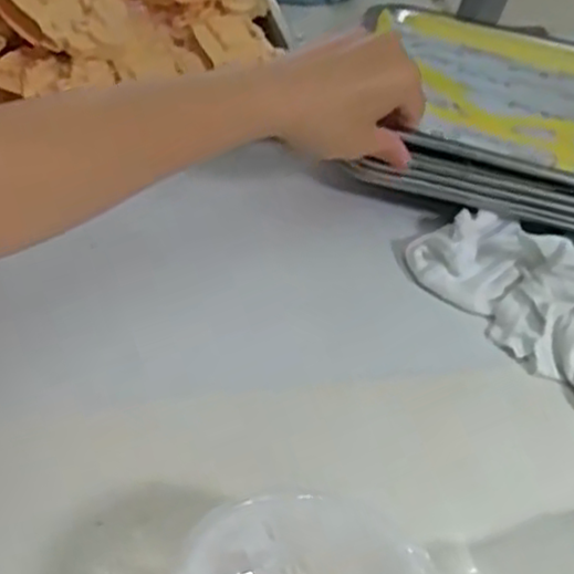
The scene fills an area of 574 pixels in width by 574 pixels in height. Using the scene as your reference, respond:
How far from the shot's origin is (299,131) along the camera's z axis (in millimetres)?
468

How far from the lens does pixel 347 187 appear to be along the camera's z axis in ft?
1.907

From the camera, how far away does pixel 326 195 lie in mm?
570

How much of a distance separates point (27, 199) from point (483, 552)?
0.921ft

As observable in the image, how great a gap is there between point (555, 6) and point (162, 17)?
48.5 centimetres

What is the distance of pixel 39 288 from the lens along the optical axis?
19.42 inches

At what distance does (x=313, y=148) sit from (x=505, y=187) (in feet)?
0.493

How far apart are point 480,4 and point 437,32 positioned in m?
0.077

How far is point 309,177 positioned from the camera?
1.882 feet

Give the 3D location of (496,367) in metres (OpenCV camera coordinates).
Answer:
(0.124, 0.053, 0.489)

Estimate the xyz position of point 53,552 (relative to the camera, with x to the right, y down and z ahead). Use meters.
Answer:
(-0.111, 0.127, 0.330)

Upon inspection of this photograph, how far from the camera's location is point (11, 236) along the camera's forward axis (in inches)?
13.51

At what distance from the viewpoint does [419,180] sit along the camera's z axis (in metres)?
0.548

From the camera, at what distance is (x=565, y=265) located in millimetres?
509

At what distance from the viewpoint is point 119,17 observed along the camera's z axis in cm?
59.5

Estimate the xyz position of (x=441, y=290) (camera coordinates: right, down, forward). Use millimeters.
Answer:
(97, 5, 522)

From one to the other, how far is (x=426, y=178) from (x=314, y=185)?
7.7 cm
